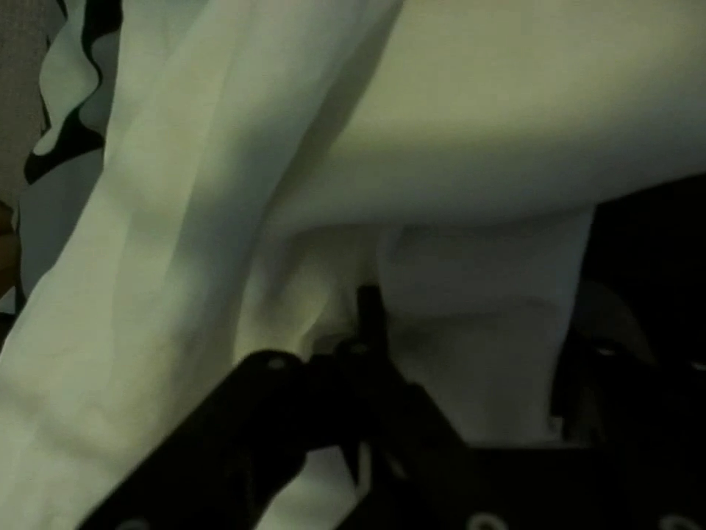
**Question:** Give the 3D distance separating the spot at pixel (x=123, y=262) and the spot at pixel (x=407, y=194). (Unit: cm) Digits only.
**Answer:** 9.2

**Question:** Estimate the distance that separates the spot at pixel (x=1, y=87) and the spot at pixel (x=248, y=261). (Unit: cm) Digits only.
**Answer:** 117.1

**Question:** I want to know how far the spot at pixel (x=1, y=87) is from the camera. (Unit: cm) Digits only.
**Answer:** 105.9

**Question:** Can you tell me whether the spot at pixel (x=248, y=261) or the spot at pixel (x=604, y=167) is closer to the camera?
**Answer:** spot at pixel (x=604, y=167)

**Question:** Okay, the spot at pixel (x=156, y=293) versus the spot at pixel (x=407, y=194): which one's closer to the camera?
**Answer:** spot at pixel (x=407, y=194)

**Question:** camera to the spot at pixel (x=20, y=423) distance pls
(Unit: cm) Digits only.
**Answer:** 18.1

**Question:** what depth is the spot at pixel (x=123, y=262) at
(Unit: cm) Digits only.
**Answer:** 16.9

